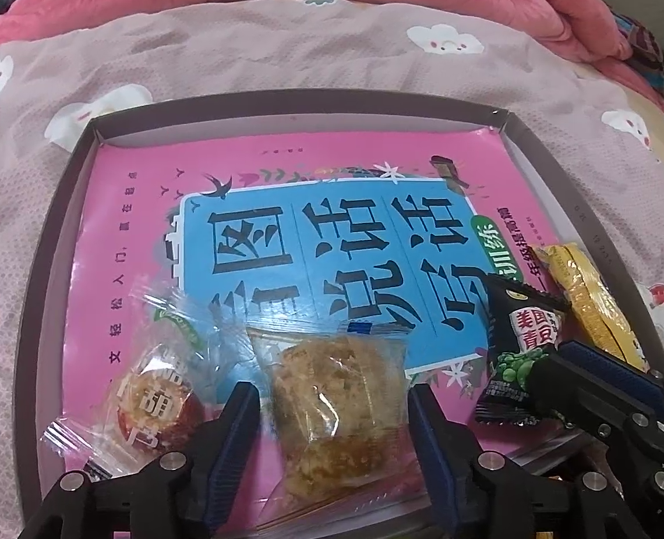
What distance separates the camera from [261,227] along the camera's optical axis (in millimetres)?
175

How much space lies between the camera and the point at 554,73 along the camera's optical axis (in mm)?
390

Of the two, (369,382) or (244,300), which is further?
(244,300)

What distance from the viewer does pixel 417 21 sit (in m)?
0.358

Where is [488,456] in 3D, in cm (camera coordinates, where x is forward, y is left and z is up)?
(7.2, -3.8, -4.4)

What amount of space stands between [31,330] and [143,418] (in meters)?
0.066

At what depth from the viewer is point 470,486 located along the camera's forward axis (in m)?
0.066

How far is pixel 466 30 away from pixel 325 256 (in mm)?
397

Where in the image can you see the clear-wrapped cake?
(338, 405)

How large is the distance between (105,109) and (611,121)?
1.723ft

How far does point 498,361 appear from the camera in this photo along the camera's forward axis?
135mm

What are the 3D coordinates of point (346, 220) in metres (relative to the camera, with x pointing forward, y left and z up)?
(0.184, -0.007, 0.025)

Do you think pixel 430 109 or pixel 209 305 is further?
pixel 430 109

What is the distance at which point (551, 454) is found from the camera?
0.112m

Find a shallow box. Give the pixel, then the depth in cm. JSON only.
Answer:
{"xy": [52, 262], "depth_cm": 12.7}

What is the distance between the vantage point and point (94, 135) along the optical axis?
174 millimetres

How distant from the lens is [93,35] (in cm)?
27.0

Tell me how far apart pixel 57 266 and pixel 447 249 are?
0.638ft

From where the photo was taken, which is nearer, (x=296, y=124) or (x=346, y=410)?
(x=346, y=410)
